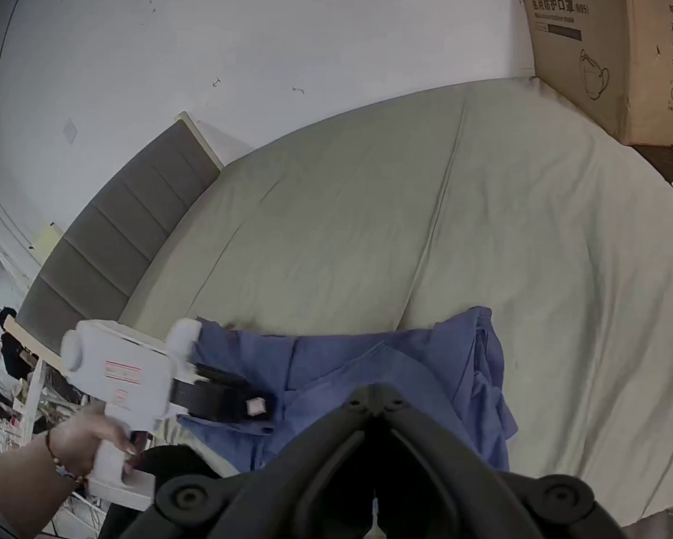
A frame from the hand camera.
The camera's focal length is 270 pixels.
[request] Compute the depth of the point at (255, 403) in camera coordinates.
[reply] 0.269m.
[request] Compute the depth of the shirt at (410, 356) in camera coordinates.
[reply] 0.244m.
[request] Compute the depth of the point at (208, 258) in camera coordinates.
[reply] 0.638m.
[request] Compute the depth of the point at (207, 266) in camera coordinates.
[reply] 0.610m.
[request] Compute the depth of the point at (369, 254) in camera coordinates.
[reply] 0.390m.
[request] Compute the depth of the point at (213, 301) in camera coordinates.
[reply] 0.504m.
